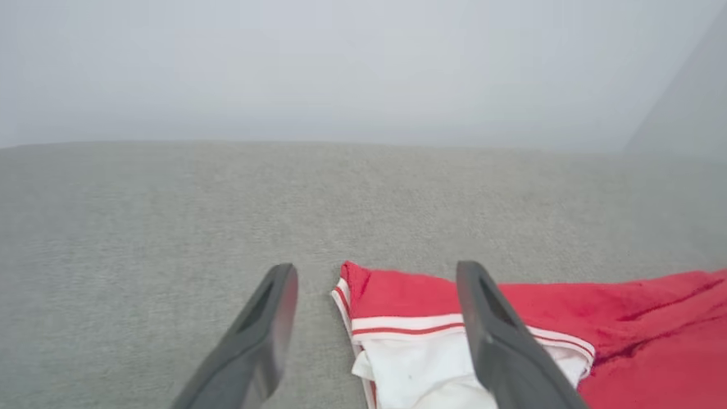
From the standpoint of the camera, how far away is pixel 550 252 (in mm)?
355

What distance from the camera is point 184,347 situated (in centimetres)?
25.7

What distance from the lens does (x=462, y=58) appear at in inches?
22.06

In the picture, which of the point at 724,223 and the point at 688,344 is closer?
the point at 688,344

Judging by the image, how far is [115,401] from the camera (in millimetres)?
230

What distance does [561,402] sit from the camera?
0.214 ft

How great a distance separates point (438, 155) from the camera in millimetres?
453

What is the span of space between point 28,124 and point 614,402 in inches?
26.44

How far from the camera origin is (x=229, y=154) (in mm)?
406

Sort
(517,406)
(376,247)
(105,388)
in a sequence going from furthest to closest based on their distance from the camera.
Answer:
(376,247), (105,388), (517,406)

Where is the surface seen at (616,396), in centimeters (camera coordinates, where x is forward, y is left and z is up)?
(26.1, -17.3, -13.1)

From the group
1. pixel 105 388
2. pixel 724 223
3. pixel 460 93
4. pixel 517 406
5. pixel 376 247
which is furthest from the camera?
pixel 460 93

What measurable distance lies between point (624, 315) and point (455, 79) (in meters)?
0.393

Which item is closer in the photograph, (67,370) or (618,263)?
(67,370)

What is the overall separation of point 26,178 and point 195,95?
0.219 meters

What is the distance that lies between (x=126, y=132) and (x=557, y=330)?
54.4 cm

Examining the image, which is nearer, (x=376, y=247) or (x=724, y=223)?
(x=376, y=247)

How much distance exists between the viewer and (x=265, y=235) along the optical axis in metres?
0.329

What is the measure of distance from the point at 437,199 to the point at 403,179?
0.136 ft

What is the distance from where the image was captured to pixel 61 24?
17.12 inches

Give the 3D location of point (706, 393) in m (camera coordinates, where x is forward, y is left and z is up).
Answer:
(0.270, -0.248, -0.137)

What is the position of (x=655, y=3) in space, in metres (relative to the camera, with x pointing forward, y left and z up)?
(0.561, -0.429, 0.297)

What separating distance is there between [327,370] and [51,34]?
0.466m
